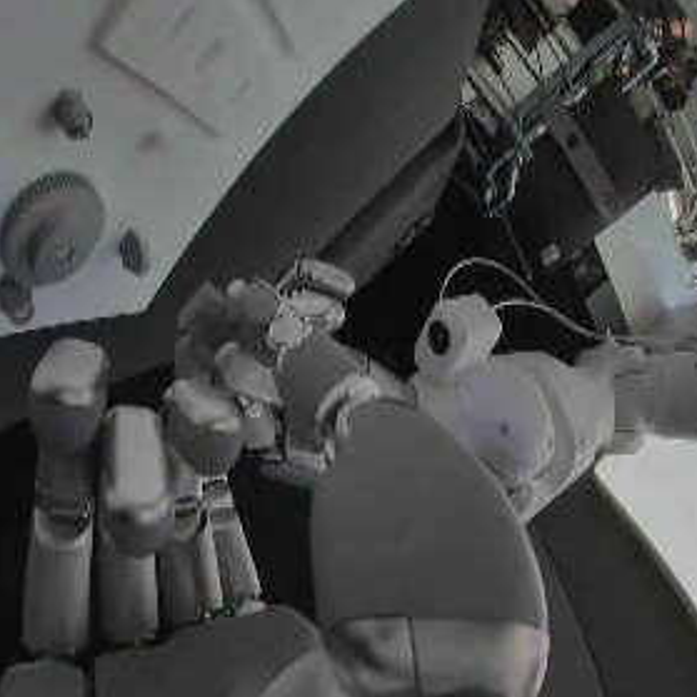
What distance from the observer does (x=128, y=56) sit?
10.6cm

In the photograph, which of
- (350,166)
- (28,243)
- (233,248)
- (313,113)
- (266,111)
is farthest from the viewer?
(350,166)

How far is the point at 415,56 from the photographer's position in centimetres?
33.2

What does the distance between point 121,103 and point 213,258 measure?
0.23 m

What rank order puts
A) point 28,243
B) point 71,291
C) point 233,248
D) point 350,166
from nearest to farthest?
point 28,243 → point 71,291 → point 233,248 → point 350,166

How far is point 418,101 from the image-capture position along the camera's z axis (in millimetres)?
442

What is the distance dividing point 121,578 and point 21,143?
14.8 cm

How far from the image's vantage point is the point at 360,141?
1.367 ft

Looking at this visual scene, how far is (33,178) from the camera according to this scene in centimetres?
10.6

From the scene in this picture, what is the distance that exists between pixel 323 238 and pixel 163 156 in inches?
18.99

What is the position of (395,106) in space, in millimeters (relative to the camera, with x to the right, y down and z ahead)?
(70, -248, 405)

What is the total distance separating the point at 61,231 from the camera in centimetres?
12.4

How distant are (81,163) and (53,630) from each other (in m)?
0.17

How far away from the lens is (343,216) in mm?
631

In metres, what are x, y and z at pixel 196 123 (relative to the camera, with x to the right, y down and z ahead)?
(-0.087, -0.116, 0.181)

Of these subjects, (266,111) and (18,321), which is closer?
(18,321)

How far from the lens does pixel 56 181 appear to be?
11.5cm

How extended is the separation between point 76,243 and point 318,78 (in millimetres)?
200

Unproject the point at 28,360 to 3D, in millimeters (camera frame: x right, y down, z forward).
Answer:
(-250, -3, 186)

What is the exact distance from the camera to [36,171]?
10.5cm

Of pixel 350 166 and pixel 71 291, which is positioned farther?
pixel 350 166

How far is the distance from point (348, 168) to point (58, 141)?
40.0 cm

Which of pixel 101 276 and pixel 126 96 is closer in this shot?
pixel 126 96
